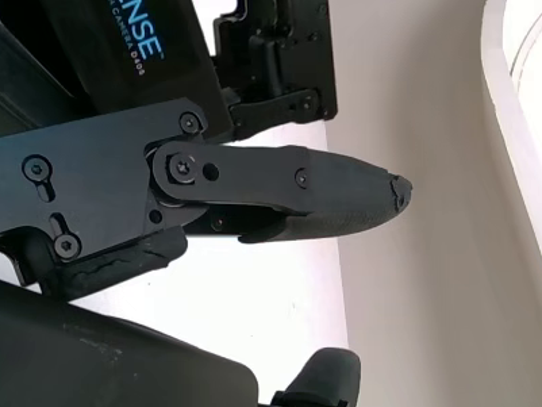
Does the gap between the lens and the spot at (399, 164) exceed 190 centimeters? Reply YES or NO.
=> NO
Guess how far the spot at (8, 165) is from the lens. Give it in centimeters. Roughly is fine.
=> 7 centimeters
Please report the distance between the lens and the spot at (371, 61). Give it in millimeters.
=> 898 millimeters
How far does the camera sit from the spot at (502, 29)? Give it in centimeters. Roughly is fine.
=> 73 centimeters
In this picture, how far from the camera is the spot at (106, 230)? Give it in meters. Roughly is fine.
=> 0.08 meters
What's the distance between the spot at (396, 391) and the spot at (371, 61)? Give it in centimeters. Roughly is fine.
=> 52 centimeters
